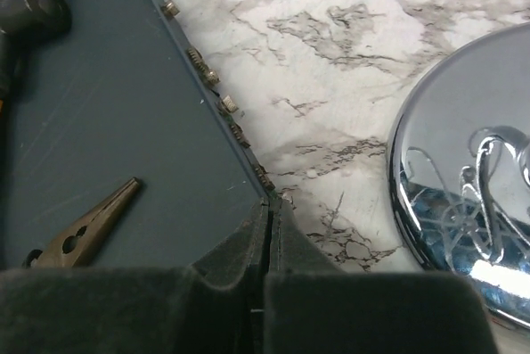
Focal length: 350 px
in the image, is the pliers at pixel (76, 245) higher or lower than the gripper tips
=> Lower.
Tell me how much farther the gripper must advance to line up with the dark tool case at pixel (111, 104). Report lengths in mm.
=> About 76mm.
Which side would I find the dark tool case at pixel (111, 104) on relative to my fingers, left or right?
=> Left.
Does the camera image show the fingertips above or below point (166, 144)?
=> Below.
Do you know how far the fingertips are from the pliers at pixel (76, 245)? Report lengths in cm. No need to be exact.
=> About 10cm.
